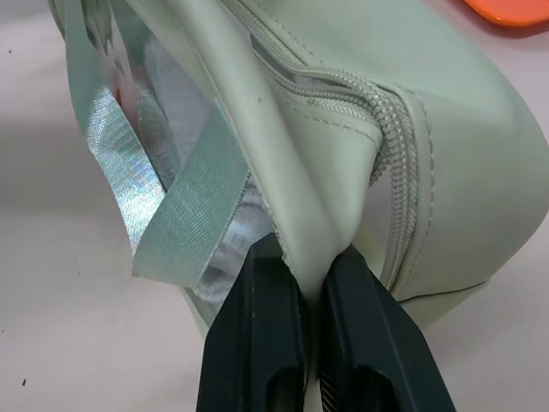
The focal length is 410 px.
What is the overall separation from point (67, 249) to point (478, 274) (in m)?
0.20

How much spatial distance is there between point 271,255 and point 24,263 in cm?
19.8

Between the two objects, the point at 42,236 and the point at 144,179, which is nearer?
the point at 144,179

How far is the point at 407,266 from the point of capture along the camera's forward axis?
10.2 cm

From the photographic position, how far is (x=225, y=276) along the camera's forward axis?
0.438ft

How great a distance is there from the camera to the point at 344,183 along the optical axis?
0.276 ft

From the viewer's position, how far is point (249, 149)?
0.07 meters

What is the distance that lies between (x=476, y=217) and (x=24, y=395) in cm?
20.4

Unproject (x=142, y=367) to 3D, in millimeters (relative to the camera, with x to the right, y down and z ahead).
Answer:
(-63, 77, 193)

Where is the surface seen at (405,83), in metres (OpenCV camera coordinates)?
(0.030, -0.028, 0.093)

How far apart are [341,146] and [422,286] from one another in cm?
5.0

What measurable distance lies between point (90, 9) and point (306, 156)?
132 mm

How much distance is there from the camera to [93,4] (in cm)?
16.1

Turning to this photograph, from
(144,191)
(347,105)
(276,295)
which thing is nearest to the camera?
(276,295)

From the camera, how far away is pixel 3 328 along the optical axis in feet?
0.66

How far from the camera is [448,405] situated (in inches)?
2.31

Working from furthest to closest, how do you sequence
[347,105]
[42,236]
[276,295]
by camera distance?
[42,236] → [347,105] → [276,295]

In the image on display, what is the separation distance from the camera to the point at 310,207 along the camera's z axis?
7.3 centimetres

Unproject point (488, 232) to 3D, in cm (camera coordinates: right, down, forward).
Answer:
(5.3, 0.6, 10.3)

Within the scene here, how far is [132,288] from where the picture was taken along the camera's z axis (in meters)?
0.21

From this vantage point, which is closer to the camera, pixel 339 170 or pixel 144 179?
pixel 339 170

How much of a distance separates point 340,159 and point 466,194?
3.1 cm

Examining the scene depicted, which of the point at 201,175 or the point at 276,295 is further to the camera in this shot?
the point at 201,175
